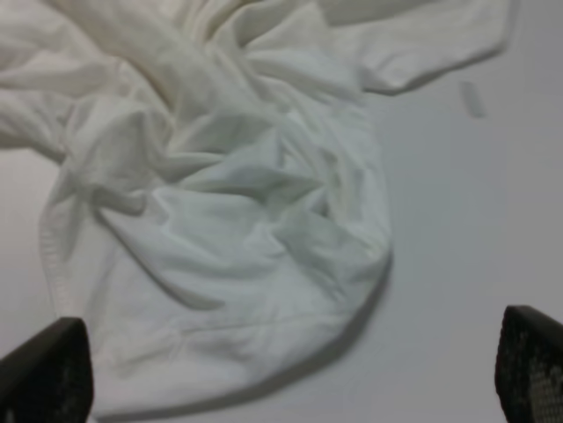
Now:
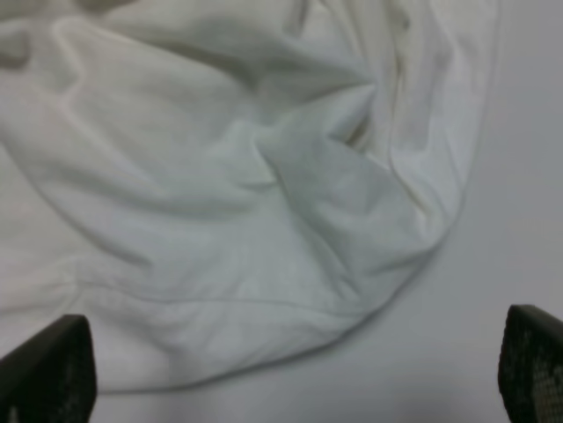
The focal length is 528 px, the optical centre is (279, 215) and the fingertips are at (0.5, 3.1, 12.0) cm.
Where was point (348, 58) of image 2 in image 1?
[309, 175]
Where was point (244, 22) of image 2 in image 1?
[255, 168]
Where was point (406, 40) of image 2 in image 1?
[337, 166]
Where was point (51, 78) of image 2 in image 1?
[157, 217]
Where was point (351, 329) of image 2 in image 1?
[349, 324]
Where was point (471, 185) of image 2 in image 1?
[392, 231]
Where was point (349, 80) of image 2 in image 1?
[312, 185]
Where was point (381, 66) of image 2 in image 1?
[327, 178]
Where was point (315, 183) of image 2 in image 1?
[308, 236]
